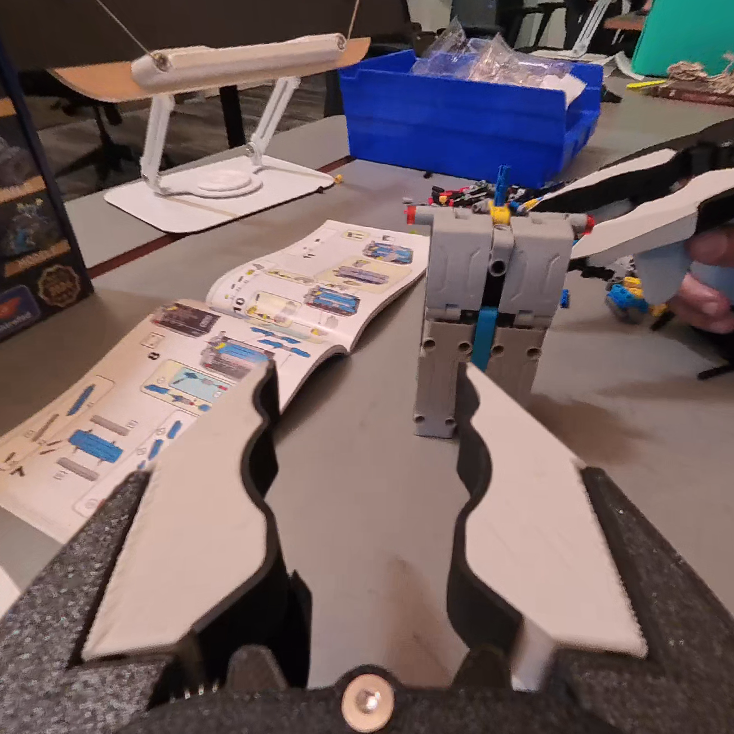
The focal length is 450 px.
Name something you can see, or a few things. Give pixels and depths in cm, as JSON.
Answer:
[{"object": "upright brick model", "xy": [489, 313], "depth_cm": 19.9}]

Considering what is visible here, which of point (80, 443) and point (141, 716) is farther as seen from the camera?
point (80, 443)

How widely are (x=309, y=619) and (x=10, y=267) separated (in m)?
0.298

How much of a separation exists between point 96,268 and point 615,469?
42.3 cm

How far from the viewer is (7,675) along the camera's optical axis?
5.5cm

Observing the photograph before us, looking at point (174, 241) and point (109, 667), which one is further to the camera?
point (174, 241)

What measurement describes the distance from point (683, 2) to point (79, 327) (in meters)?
1.495

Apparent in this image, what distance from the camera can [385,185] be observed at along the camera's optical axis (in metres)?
0.572

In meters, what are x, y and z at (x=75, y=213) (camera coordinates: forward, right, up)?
(0.496, -0.304, 0.156)

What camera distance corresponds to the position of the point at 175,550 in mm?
72

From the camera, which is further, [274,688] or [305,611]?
[305,611]

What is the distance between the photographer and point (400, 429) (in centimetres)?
25.4

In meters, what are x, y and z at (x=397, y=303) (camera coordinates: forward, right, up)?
(0.361, 0.024, 0.047)

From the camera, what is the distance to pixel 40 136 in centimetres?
313.3

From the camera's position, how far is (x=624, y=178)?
0.923ft

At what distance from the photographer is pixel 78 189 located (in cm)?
243.8

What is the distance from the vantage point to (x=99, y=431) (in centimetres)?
24.7

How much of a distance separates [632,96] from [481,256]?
1.130 meters
